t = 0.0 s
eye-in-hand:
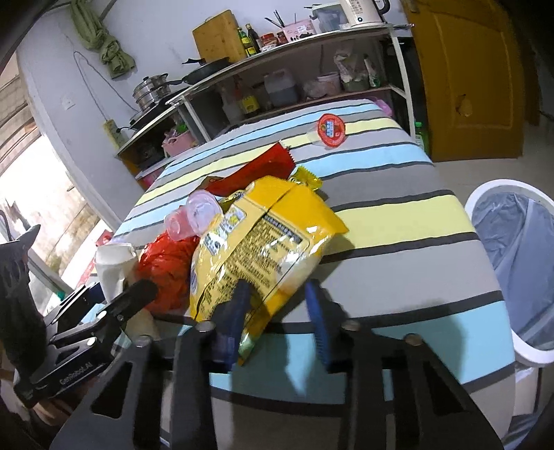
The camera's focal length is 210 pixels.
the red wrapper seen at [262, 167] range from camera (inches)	8
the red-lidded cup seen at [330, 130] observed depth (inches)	10
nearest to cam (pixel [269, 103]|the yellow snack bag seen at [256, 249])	yellow snack bag seen at [256, 249]
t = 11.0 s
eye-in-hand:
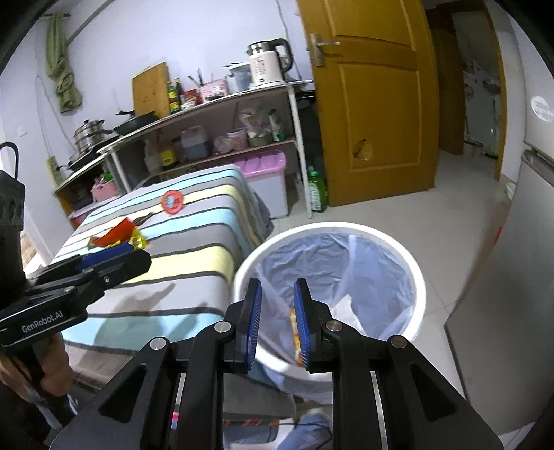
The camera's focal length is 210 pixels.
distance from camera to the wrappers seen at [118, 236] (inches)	11
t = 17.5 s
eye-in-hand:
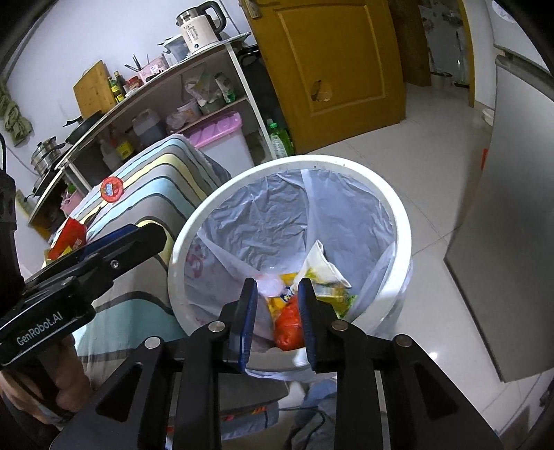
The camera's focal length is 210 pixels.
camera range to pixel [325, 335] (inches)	3
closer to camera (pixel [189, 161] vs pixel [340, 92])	pixel [189, 161]
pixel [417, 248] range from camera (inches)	24
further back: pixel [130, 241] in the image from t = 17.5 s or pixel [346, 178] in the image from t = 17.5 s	pixel [346, 178] in the image from t = 17.5 s
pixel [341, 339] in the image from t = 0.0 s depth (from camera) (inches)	3
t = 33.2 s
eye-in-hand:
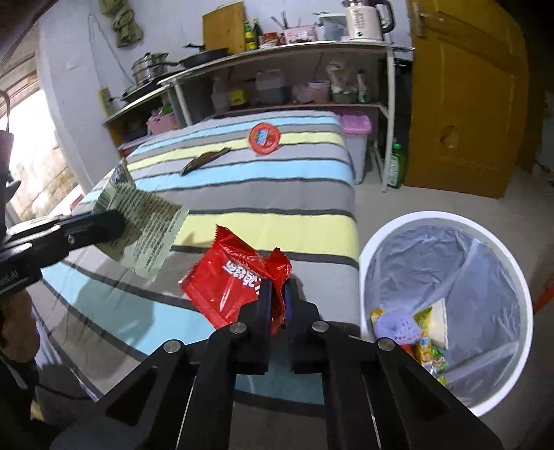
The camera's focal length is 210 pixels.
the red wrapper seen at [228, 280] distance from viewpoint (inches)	5
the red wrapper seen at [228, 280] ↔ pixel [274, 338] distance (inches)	2
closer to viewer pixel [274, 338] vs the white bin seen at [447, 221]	pixel [274, 338]
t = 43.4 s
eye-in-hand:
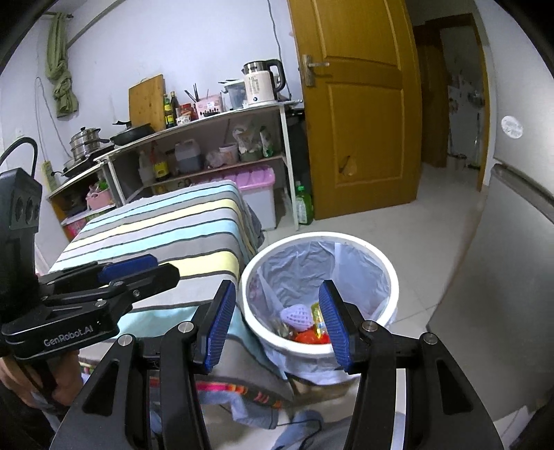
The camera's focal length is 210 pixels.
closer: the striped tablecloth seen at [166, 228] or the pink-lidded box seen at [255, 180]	striped tablecloth
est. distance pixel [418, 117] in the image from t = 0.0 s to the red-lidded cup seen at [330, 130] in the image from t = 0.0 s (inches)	37
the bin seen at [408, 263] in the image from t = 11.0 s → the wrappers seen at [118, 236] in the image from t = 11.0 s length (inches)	17
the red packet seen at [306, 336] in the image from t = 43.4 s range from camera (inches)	13
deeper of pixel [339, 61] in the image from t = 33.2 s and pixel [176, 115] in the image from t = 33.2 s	pixel [176, 115] in the image from t = 33.2 s
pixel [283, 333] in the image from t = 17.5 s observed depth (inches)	9
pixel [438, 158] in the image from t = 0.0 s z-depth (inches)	33
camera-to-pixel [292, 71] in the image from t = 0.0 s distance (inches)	39
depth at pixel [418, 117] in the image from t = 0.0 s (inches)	30
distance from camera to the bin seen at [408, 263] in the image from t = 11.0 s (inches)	9
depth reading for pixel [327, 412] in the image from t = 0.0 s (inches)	3
